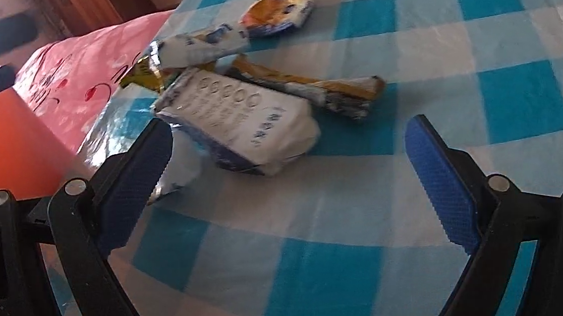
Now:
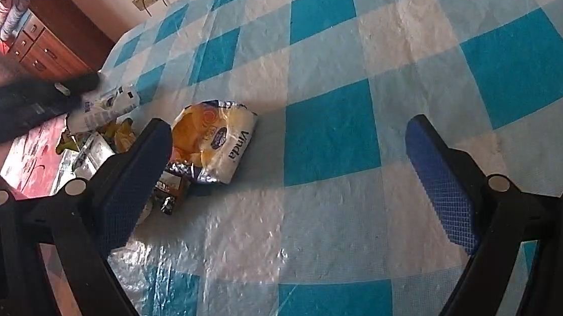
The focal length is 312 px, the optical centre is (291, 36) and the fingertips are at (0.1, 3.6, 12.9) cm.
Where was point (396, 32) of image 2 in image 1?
[562, 29]
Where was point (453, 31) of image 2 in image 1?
out of view
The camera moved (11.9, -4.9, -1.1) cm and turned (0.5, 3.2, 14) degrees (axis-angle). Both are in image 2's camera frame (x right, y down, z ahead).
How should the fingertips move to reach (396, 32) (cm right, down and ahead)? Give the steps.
In image 1: (562, 29)
Lens distortion: too large to triangulate
Depth by eye ≈ 18.8 cm
Right of the camera ≈ 6.6 cm
Down from the camera ≈ -0.3 cm
From the fingertips = (right, down, depth) − fingertips = (6.6, -0.3, 18.8) − (0.1, 3.6, 12.9) = (6.5, -3.9, 5.9) cm
If I closed now, would that point be between the fingertips? no
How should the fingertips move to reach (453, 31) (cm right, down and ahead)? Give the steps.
In image 1: out of view, so can't triangulate
Depth by eye ≈ 16.4 cm
Right of the camera ≈ 9.4 cm
Down from the camera ≈ -0.3 cm
From the fingertips = (right, down, depth) − fingertips = (9.4, -0.3, 16.4) − (0.1, 3.6, 12.9) = (9.3, -3.9, 3.5) cm
If I closed now, would that point be between the fingertips? no
